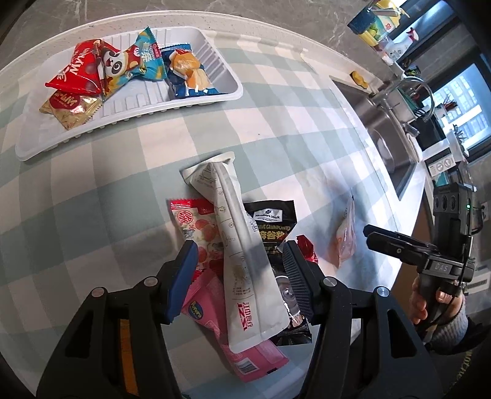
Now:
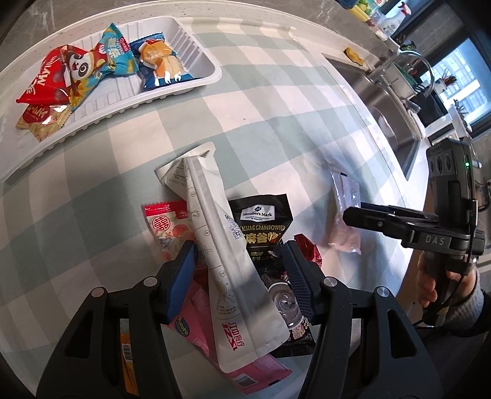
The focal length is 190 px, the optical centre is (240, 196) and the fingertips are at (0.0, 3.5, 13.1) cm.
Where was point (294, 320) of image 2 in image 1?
[293, 310]
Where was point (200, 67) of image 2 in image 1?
[224, 83]
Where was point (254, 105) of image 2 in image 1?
[268, 122]
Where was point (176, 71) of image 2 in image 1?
[205, 84]
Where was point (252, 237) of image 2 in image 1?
[263, 234]
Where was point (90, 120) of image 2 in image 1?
[122, 117]
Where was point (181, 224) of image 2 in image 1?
[203, 219]
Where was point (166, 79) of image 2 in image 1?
[196, 90]
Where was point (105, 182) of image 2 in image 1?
[132, 175]
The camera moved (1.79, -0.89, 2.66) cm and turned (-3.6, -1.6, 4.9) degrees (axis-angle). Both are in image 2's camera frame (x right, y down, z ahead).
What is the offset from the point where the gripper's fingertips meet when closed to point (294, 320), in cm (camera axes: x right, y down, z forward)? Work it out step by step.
In image 1: (293, 310)
Lens distortion: too large to triangulate
Depth by eye: about 11.7 cm
Right of the camera: about 4.0 cm
Down from the camera: about 9.4 cm
From the fingertips = (right, down, depth) - fingertips = (4.0, 9.4, 11.7) - (0.0, 3.5, 13.1) = (4.0, 5.9, -1.4) cm
Would the fingertips close on that exact spot? no
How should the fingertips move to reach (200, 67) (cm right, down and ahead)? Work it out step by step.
In image 1: (224, 83)
Lens distortion: too large to triangulate
Depth by eye: about 18.2 cm
Right of the camera: about -4.7 cm
Down from the camera: about -15.1 cm
From the fingertips = (right, down, depth) - fingertips = (-4.7, -15.1, 18.2) - (0.0, 3.5, 13.1) = (-4.7, -18.6, 5.1) cm
Would the fingertips close on that exact spot? no
